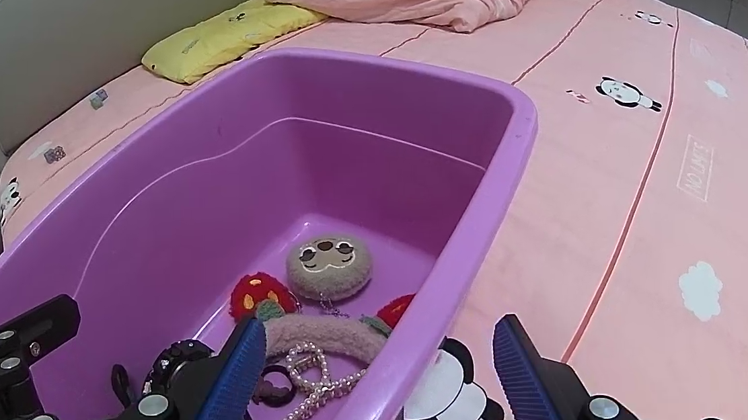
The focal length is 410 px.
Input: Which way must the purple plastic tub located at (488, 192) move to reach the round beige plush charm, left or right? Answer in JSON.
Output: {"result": "left"}
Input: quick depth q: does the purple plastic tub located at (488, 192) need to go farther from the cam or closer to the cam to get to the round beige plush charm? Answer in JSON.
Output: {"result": "farther"}
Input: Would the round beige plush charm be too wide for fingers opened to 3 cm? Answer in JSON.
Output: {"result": true}
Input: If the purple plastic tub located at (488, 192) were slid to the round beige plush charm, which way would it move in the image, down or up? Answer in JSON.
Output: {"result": "down"}
